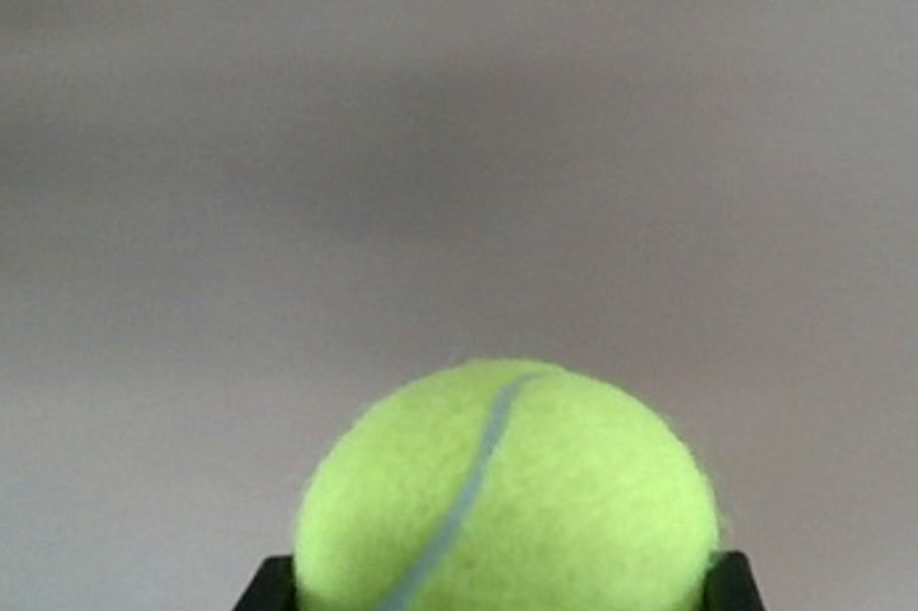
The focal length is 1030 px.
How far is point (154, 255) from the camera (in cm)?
46.0
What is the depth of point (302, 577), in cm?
14.0
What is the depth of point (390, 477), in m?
0.14
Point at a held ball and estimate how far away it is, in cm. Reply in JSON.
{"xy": [506, 596], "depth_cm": 12.3}
